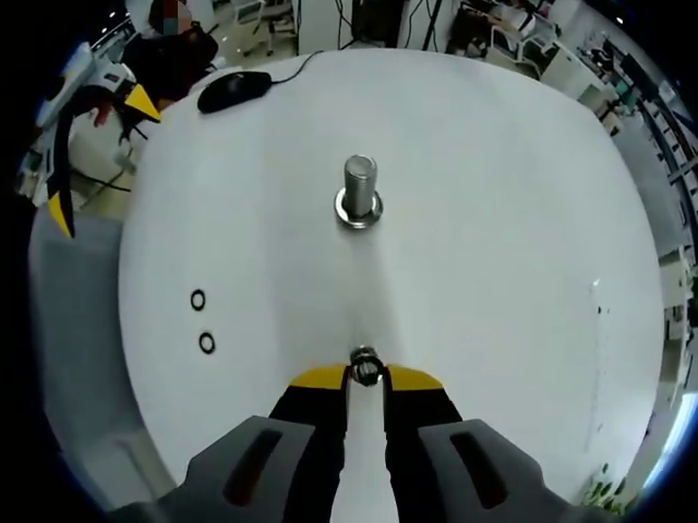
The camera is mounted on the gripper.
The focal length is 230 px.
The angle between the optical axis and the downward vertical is 13°.
